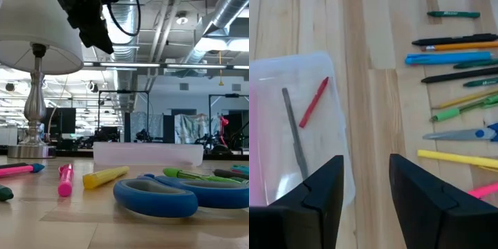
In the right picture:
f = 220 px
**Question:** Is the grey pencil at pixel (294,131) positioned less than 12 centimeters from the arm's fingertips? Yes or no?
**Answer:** no

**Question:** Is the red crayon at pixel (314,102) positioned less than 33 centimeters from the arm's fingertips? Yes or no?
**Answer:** yes

